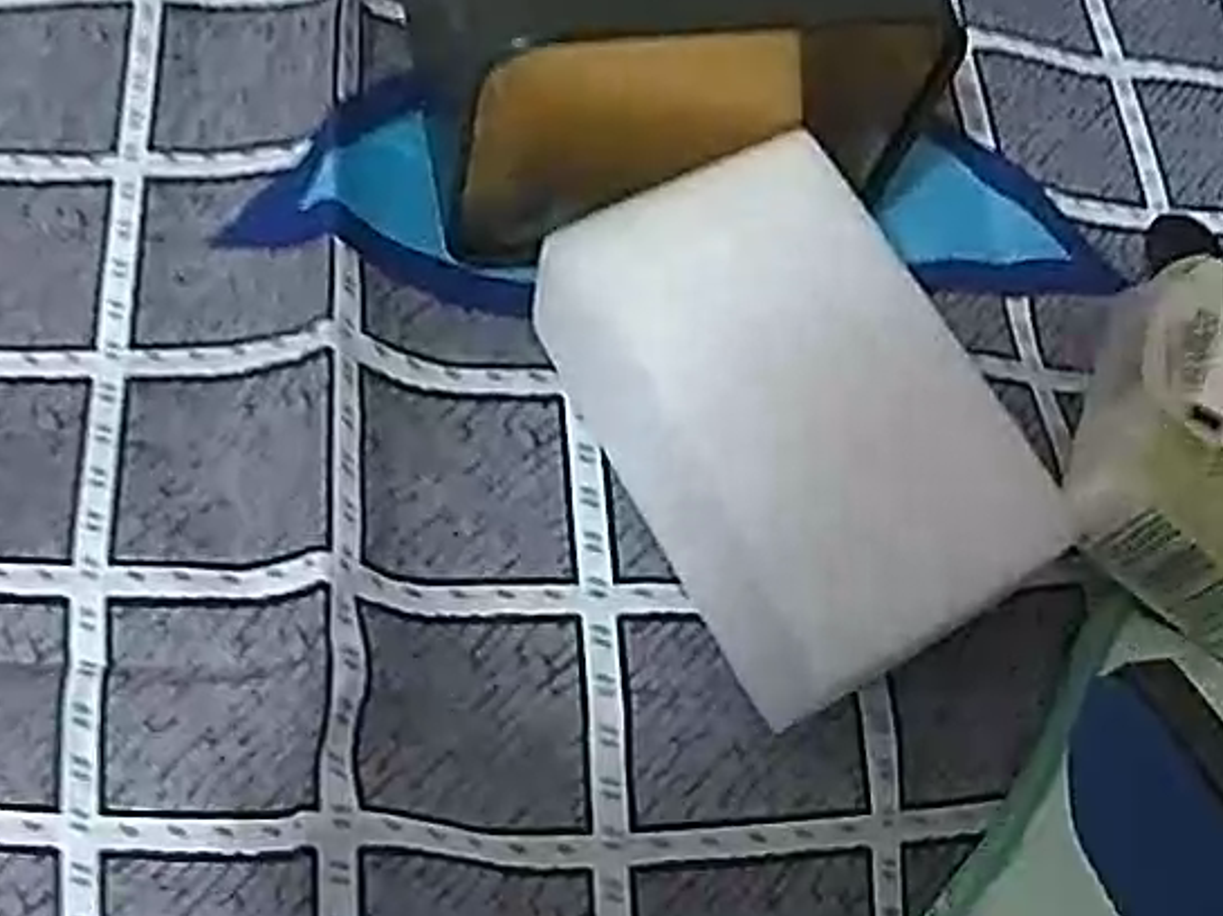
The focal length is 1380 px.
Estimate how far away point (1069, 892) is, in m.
0.18
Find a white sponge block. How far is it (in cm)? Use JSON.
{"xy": [764, 376], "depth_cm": 19.6}
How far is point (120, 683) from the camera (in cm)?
19.0
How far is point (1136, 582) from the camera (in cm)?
19.2
